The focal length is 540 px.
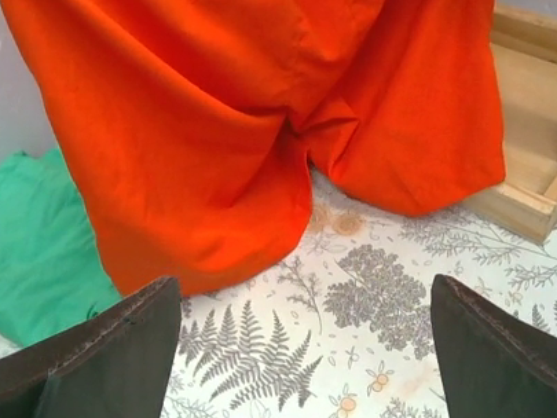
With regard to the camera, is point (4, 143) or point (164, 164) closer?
point (164, 164)

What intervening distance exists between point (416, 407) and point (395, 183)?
0.670ft

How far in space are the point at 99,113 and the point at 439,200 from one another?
304mm

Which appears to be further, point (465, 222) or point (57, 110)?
point (465, 222)

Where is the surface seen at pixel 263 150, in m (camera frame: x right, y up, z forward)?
(-0.013, 0.053, 0.495)

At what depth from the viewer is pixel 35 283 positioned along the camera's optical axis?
23.15 inches

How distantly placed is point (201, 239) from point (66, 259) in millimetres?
187

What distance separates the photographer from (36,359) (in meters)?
0.090

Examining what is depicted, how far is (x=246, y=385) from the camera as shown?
49.0cm

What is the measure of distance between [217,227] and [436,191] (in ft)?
0.684

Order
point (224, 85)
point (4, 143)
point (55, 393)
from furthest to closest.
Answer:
point (4, 143), point (224, 85), point (55, 393)

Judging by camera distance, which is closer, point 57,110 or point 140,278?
point 57,110

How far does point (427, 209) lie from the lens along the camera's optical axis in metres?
0.512

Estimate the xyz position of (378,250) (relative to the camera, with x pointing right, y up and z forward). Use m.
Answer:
(0.100, -0.042, 0.530)

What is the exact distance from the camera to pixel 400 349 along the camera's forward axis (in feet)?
1.541

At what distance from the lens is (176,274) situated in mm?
508

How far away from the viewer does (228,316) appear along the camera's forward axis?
0.533m

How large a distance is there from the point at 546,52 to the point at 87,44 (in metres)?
0.493

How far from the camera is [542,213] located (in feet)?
1.495

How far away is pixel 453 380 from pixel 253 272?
0.427 meters

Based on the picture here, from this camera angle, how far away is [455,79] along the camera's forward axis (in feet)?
1.475

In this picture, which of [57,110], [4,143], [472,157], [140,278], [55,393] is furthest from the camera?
[4,143]

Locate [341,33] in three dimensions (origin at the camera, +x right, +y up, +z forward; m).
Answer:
(0.053, 0.145, 0.447)
